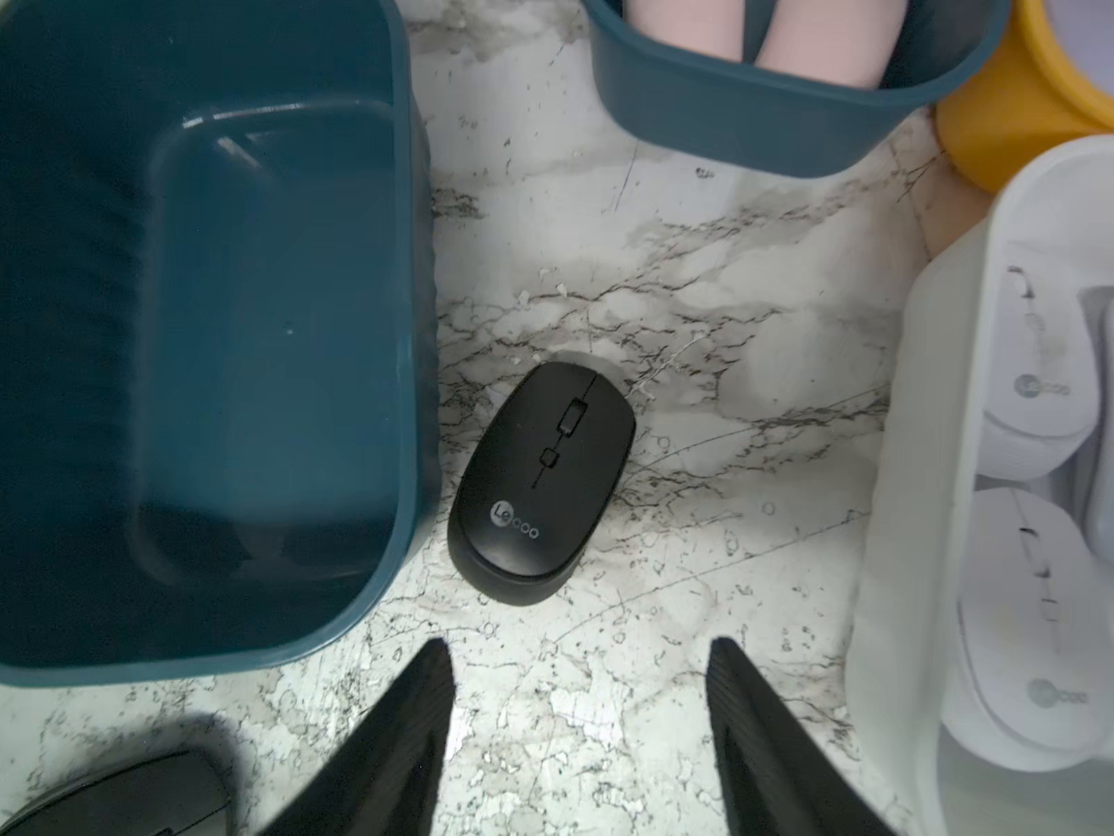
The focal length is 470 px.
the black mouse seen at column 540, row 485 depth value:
0.187 m
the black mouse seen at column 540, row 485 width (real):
0.058 m
